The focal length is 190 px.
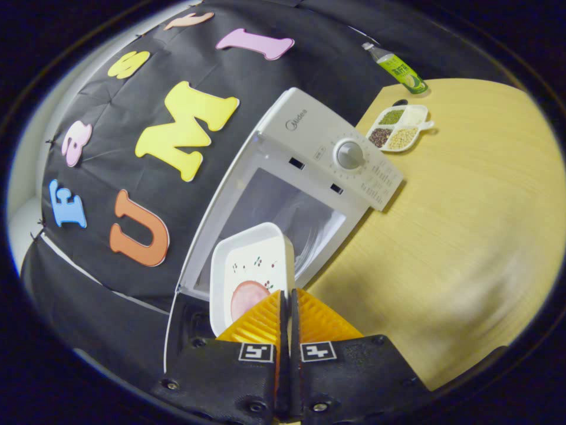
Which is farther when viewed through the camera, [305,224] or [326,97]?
[326,97]

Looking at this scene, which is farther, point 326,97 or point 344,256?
point 326,97

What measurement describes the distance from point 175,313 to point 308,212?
13.52 inches

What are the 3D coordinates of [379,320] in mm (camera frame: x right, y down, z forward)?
(139, 174, 202)

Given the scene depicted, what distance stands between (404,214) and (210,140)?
604mm

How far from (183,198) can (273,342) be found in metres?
0.66

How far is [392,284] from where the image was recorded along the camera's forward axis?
0.22 m

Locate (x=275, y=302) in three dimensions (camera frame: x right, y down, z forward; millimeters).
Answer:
(-6, 72, 120)

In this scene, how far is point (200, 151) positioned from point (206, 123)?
115 millimetres

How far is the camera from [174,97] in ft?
1.53

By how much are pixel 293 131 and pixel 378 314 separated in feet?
1.00

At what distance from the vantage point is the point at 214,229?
27.8 centimetres

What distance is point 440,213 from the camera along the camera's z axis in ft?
0.65

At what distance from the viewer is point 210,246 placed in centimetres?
28.9

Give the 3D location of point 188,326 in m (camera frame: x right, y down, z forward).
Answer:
(-0.153, 0.207, 0.221)

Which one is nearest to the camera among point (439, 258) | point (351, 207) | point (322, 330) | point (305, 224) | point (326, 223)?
point (322, 330)

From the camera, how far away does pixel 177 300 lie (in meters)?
0.26

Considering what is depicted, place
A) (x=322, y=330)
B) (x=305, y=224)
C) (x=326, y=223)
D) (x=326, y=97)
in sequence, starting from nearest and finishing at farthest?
(x=322, y=330), (x=326, y=223), (x=305, y=224), (x=326, y=97)

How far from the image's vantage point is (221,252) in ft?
0.81

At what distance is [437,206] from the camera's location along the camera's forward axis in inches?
8.20

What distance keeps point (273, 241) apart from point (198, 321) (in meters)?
0.23

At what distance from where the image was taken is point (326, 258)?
0.35 meters

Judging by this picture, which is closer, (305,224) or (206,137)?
(305,224)
